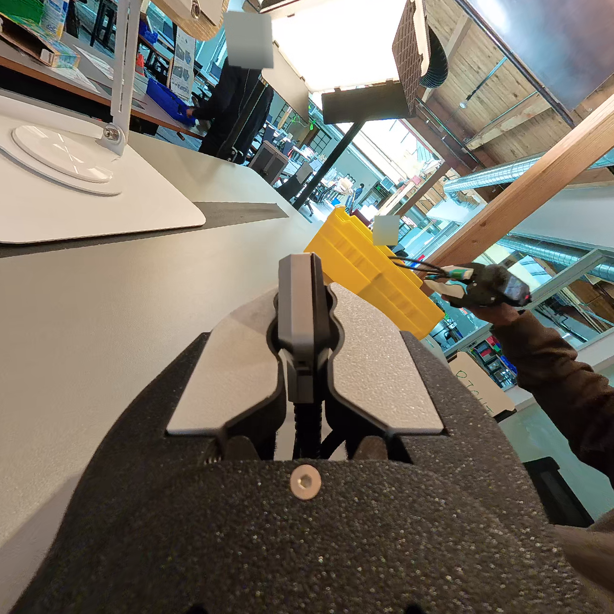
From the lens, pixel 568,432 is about 48cm away.
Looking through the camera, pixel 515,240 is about 423cm away.
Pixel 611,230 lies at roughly 251cm from the camera.
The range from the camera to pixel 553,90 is 147cm.
